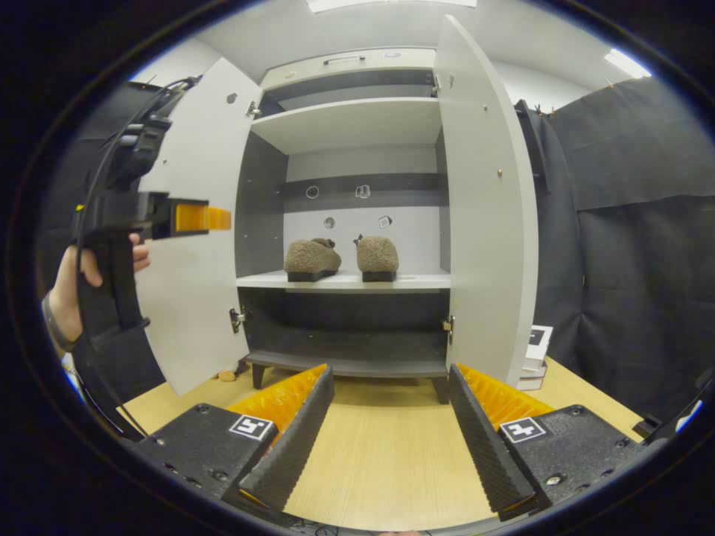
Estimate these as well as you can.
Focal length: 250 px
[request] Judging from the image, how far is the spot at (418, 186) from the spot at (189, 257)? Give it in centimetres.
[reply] About 62.3 cm.
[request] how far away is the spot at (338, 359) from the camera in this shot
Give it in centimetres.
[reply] About 46.0 cm.
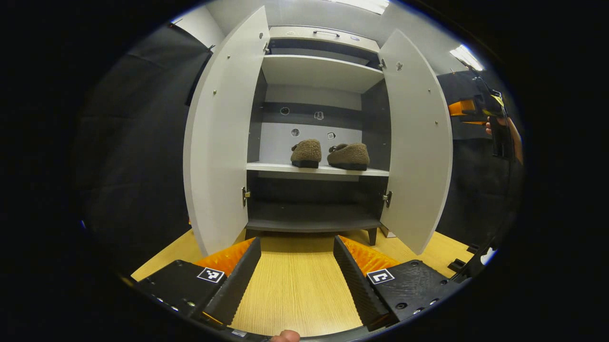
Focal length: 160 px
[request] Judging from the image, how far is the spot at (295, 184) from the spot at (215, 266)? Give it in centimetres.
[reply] About 63.8 cm.
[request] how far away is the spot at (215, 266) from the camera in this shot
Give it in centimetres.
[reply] About 7.7 cm.
